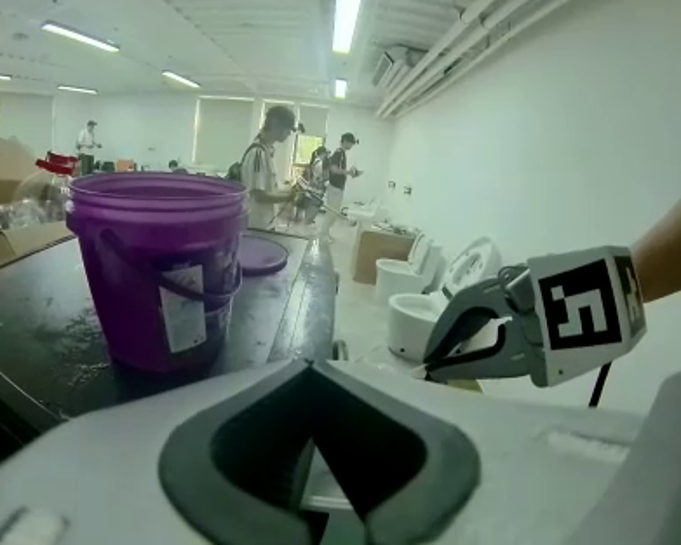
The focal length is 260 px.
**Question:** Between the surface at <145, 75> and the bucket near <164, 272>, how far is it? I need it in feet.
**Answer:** Roughly 17.1 ft.

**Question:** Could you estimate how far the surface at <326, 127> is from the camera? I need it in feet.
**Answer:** Roughly 13.1 ft.

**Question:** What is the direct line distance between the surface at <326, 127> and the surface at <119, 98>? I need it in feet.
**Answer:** Roughly 12.3 ft.

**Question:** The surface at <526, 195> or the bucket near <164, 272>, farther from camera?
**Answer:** The surface at <526, 195>.

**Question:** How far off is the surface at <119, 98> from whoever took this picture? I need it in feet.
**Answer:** Roughly 9.5 ft.

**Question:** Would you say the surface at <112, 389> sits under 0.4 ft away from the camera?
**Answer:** No.

